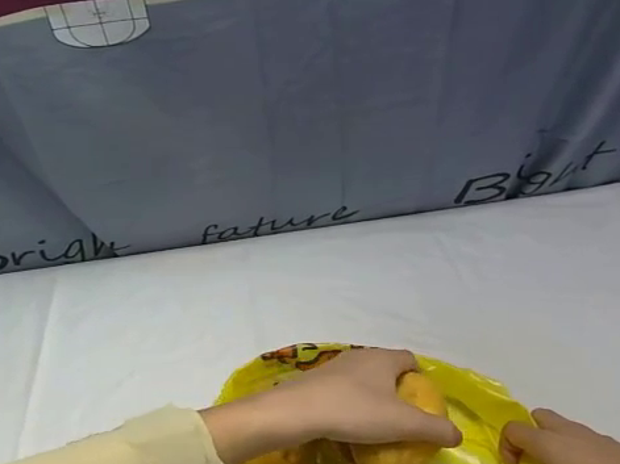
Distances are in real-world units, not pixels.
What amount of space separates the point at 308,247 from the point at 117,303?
23.1cm

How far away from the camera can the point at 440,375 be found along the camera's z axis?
0.56m

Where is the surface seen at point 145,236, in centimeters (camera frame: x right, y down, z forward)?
(-19.1, 0.6, 71.2)

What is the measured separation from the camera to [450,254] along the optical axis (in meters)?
0.74

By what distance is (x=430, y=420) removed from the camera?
1.415 ft

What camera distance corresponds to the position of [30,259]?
70.2 cm

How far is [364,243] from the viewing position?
757 mm

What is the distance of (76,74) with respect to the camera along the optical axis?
0.49 meters

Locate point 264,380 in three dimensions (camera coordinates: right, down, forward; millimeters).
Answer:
(-40, 141, 547)

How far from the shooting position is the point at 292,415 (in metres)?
0.39

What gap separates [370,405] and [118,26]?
36.1 cm

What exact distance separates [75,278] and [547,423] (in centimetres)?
50.2

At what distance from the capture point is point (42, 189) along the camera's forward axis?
61.5 centimetres

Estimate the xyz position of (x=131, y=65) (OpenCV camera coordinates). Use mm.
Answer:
(-149, -155, 500)

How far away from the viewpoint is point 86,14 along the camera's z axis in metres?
0.46
